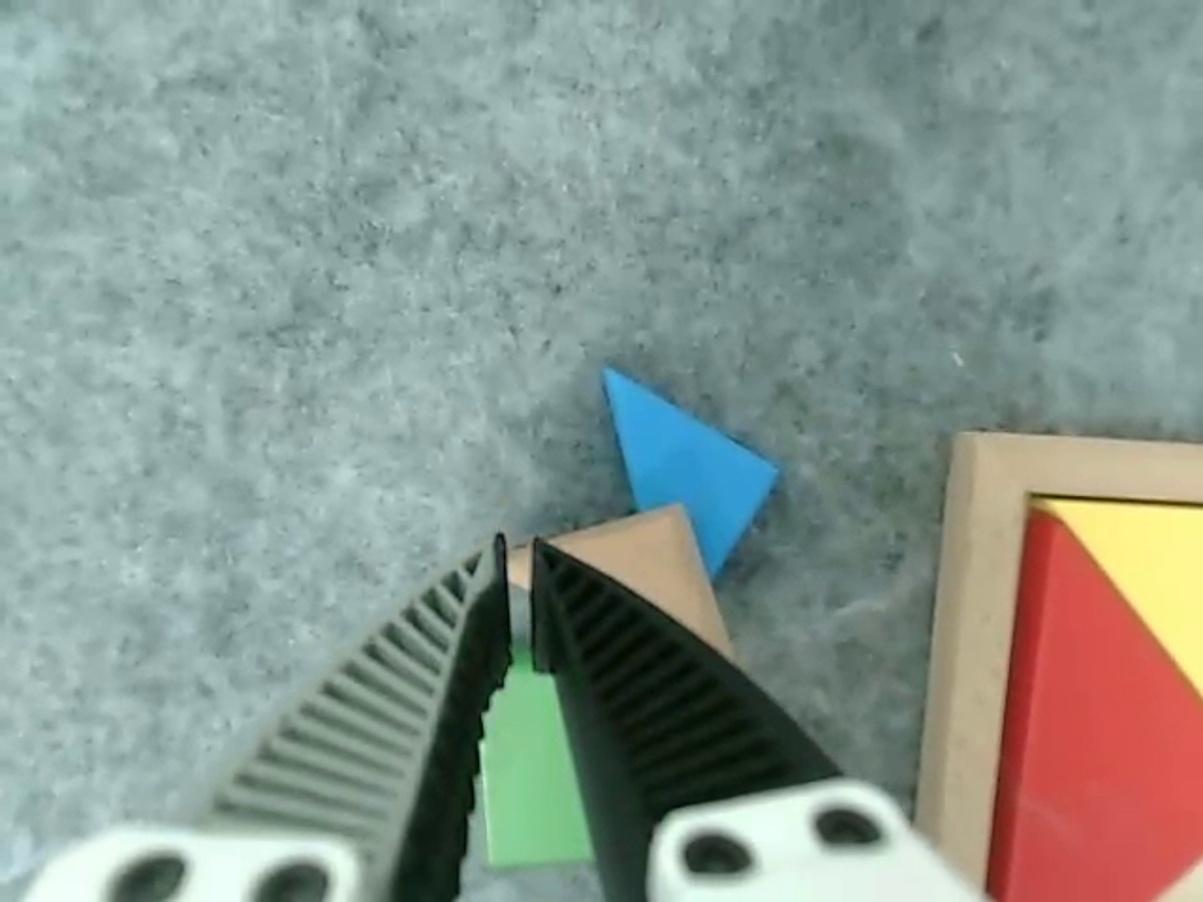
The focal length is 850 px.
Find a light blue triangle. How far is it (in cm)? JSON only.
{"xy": [690, 468], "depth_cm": 14.2}
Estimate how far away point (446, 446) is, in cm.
14.7
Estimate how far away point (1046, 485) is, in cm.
14.7
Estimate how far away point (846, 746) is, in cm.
15.6
